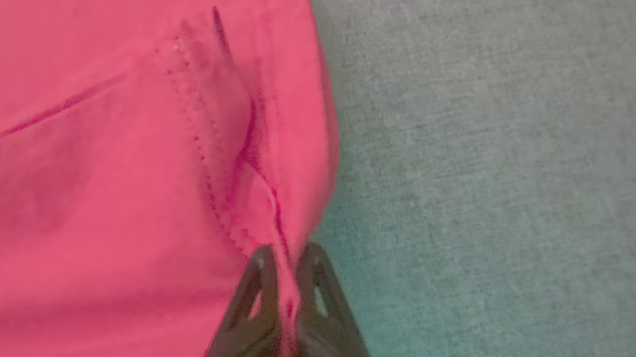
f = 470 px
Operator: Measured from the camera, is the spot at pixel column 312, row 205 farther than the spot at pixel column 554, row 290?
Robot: no
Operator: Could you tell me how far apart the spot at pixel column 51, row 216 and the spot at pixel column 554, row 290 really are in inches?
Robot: about 5.8 in
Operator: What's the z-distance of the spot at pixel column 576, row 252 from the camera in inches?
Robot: about 5.6 in
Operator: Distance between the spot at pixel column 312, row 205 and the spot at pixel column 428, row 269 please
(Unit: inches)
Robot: about 2.0 in
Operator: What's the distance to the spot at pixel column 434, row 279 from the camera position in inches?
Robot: about 5.5 in
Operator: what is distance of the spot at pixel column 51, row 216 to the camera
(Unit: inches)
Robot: about 5.0 in
